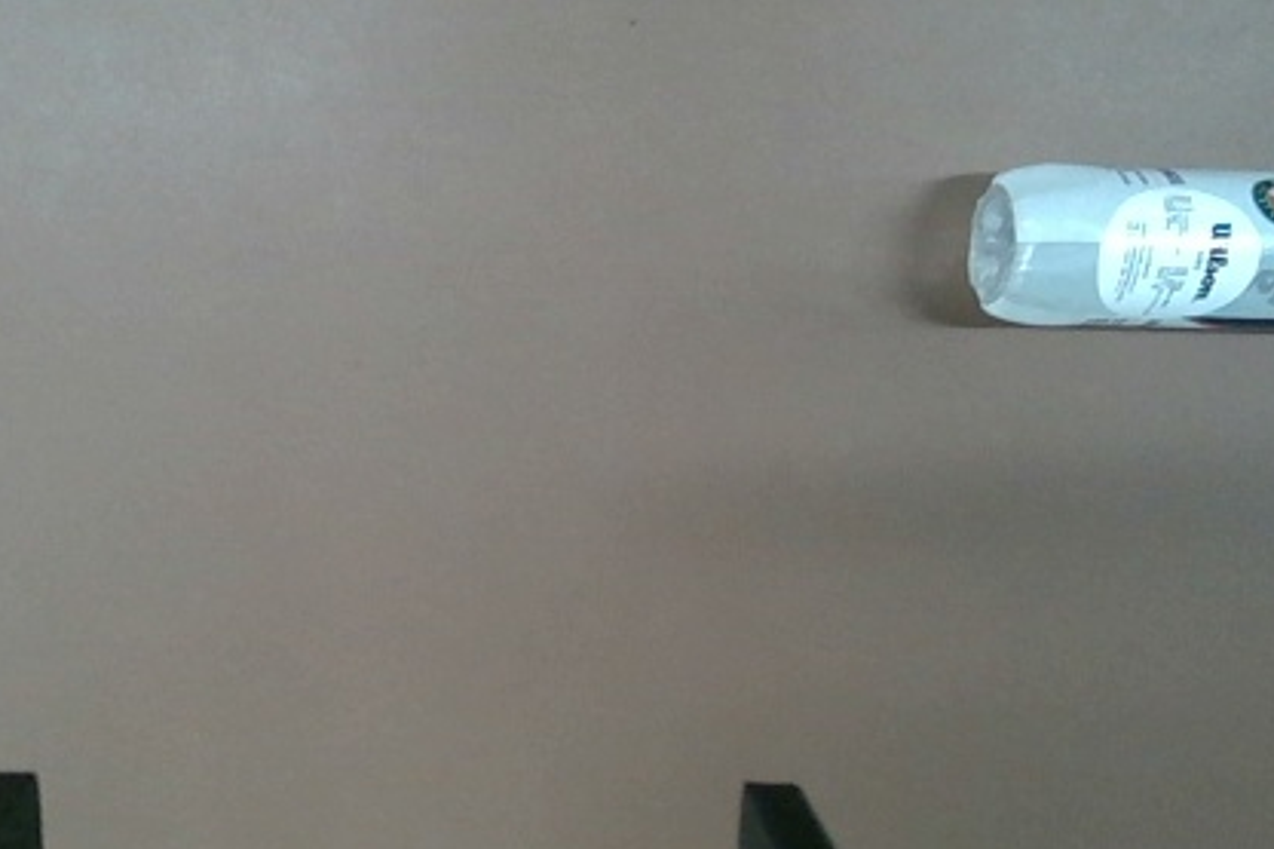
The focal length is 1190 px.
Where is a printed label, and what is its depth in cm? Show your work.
Location: (1180, 249)
Edges: (1100, 252), (1260, 252)
Size in the image = 1260 - 1100 = 160 px
Physical size ≈ 6.9 cm
Depth = focal length · physical size / size in the image = 1190 · 6.9 / 160 = 51.3 cm
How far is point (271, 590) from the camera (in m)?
0.66
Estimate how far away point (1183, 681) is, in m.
0.64
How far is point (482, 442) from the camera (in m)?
0.64
